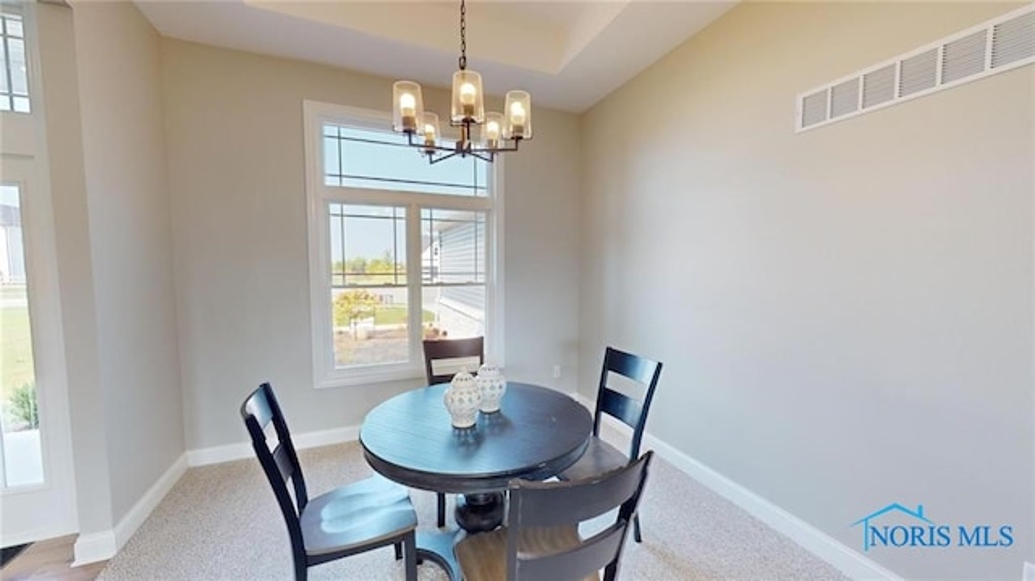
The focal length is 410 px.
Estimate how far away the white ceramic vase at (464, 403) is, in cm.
166.3
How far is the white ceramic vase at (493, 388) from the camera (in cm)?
183.7
